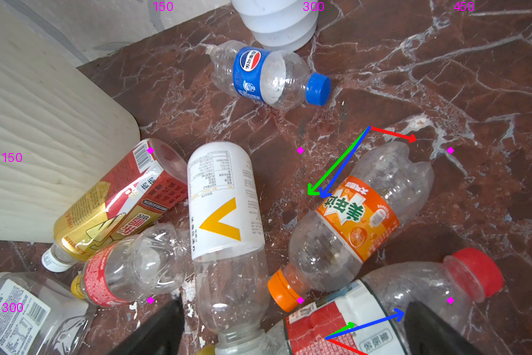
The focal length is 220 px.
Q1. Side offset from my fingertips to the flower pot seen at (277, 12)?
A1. left by 1.2 centimeters

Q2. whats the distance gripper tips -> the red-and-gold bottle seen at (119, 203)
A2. 23.2 centimeters

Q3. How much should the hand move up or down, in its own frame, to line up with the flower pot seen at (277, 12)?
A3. up by 13.6 centimeters

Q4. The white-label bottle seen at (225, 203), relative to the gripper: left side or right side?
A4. left

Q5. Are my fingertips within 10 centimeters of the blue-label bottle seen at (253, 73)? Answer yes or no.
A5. no

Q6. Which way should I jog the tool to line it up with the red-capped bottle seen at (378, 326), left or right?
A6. right

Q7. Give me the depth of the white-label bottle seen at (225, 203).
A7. 19.8 centimeters

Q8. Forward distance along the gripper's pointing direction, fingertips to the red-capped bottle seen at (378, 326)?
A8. 2.5 centimeters

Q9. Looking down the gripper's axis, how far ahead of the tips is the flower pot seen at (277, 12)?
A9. 26.0 centimeters

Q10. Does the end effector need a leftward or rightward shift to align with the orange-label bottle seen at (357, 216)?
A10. right

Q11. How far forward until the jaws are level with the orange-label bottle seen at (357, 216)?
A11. 7.9 centimeters

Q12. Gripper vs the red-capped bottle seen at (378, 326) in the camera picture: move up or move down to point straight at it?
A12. down

